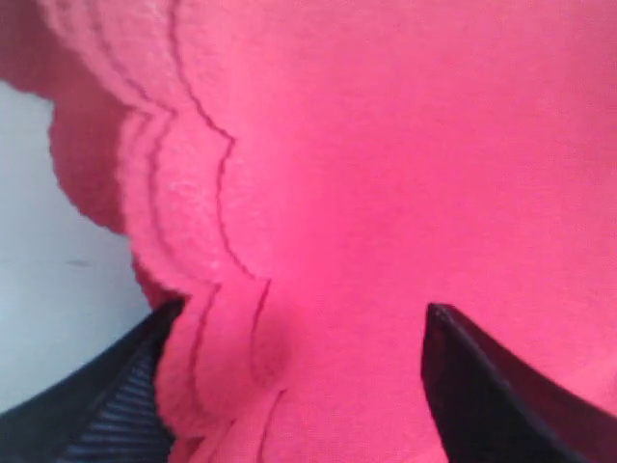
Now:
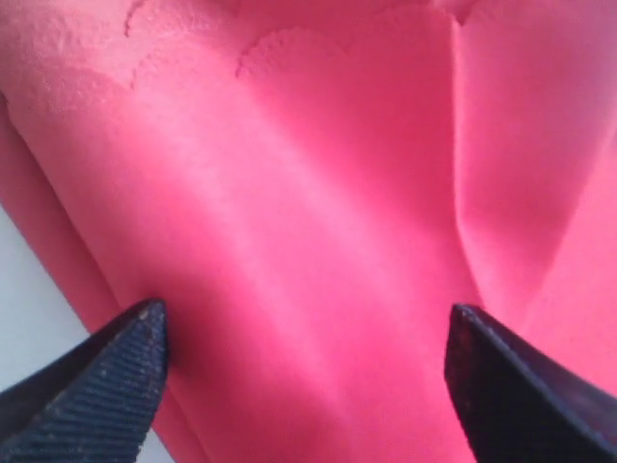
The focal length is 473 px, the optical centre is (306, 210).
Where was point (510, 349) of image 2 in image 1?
on the gripper
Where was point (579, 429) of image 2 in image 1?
on the gripper
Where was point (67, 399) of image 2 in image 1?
on the gripper
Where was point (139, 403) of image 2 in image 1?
on the gripper
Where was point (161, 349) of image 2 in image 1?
on the gripper
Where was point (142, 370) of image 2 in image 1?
on the gripper
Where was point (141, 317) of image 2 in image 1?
on the gripper
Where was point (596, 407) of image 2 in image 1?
on the gripper
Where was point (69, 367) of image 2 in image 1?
on the gripper
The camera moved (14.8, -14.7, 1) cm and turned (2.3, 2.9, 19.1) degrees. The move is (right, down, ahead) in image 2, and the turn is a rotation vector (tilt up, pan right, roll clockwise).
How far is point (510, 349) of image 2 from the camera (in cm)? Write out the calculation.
In image 1: it moves with the camera, so can't triangulate
Depth by eye ~ 9.3 cm
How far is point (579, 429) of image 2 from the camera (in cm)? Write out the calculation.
In image 1: it moves with the camera, so can't triangulate
Depth by eye ~ 6.8 cm
